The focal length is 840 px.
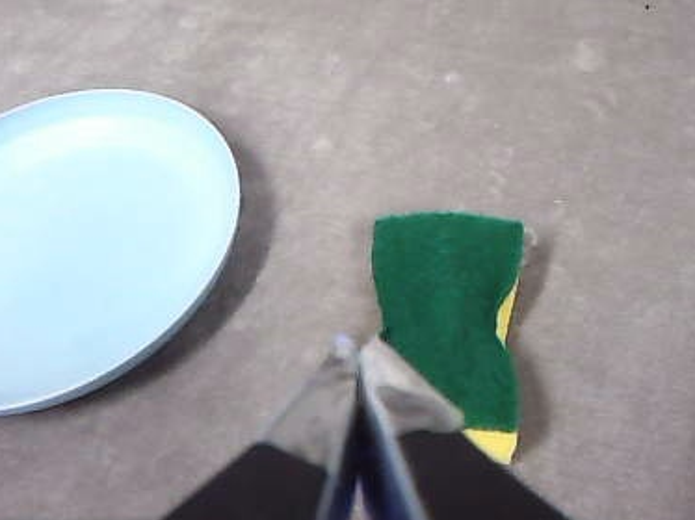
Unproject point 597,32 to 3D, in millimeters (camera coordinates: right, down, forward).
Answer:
(144, -132, 475)

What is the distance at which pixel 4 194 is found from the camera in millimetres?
466

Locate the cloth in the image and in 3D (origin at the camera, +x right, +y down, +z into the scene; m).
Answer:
[448, 301], at (0.042, 0.017, 0.345)

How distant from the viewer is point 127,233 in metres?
0.44

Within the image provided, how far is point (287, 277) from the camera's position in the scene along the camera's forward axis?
16.16 inches

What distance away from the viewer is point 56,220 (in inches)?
17.72

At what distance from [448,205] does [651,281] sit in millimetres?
103

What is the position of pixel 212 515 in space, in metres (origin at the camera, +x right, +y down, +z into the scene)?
(-0.013, 0.024, 0.082)

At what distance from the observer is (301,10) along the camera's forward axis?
21.11 inches

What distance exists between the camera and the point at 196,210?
43.2 centimetres

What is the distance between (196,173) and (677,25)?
283 millimetres

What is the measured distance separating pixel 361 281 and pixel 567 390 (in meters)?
0.11

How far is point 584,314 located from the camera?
0.37m

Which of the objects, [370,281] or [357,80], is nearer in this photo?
[370,281]

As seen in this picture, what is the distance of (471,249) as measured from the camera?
356mm

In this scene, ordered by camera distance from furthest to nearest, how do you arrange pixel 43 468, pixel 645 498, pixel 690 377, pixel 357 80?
pixel 357 80, pixel 43 468, pixel 690 377, pixel 645 498

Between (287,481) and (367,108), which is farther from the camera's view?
(367,108)

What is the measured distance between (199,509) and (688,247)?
1.123 ft
